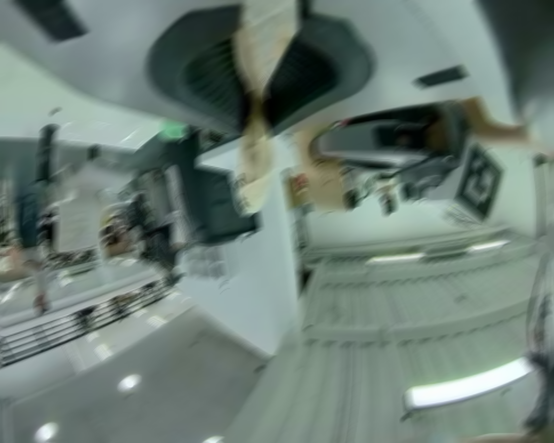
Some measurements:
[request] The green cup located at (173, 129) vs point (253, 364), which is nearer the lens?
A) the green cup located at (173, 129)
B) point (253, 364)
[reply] A)
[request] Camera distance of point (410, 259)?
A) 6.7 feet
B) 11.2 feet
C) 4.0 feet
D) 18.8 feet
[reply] B)
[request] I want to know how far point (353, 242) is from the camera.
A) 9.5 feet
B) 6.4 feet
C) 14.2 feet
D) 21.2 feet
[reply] C)
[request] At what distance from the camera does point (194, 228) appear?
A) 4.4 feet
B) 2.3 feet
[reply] A)
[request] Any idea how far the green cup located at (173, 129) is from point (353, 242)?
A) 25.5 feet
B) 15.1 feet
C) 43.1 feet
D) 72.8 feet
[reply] B)
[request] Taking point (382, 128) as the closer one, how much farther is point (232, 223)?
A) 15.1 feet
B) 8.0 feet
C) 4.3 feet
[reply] C)
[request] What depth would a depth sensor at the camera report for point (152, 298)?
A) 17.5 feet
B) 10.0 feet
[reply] A)
